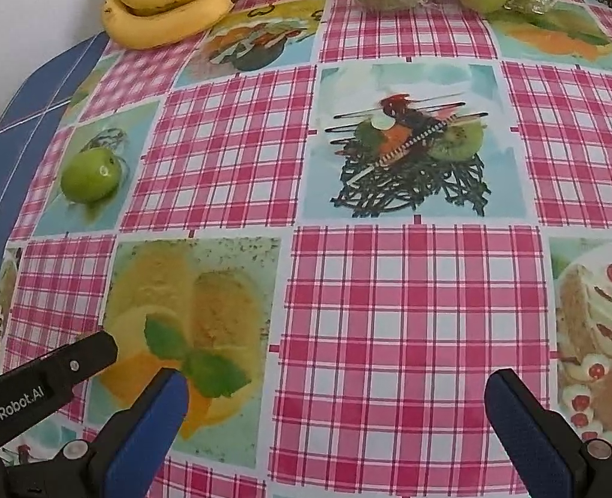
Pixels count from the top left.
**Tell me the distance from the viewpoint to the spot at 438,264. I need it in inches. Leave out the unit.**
6.3

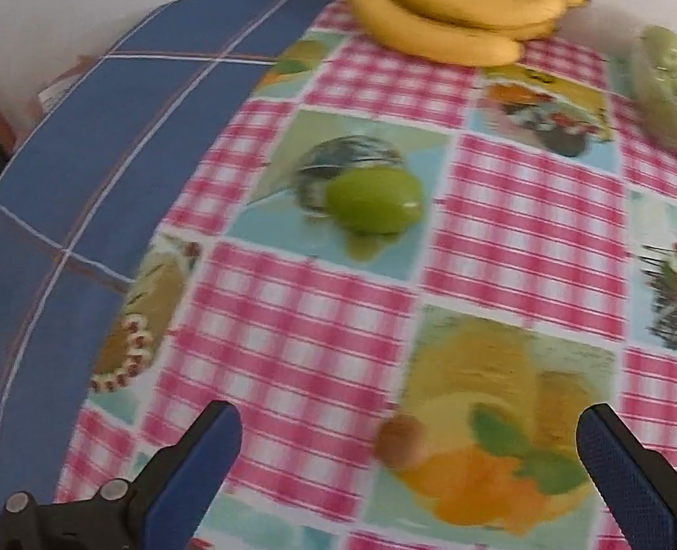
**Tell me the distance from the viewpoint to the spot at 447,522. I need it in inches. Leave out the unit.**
6.2

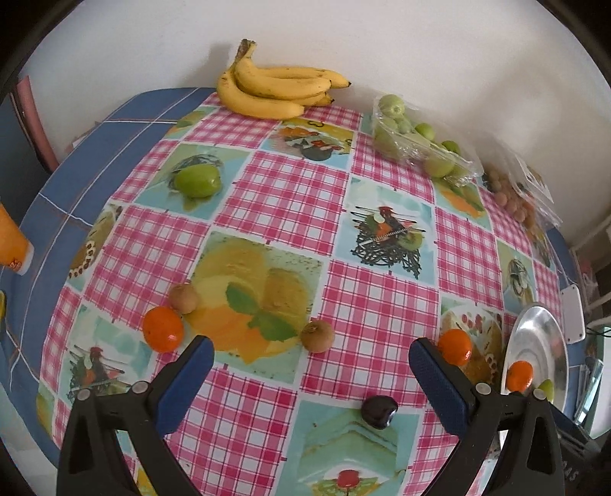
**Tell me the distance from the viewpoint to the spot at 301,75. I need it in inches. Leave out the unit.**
11.2

